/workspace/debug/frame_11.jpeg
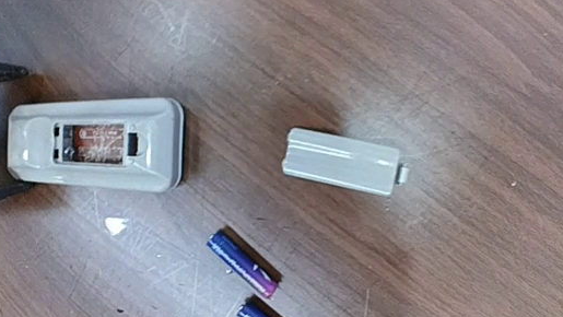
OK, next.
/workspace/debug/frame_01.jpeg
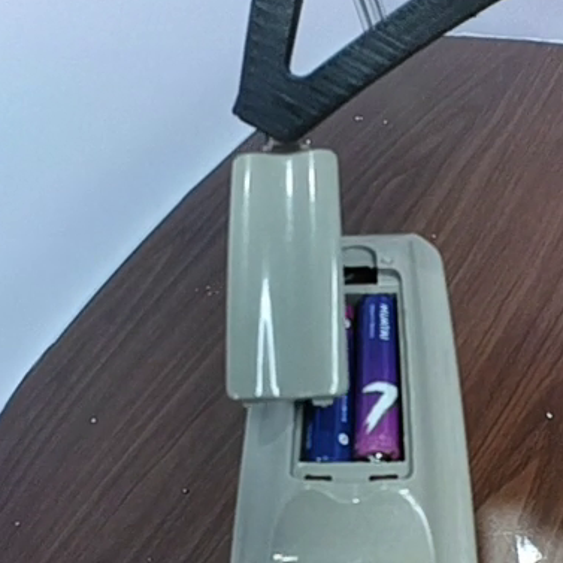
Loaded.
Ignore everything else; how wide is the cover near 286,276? 23 millimeters
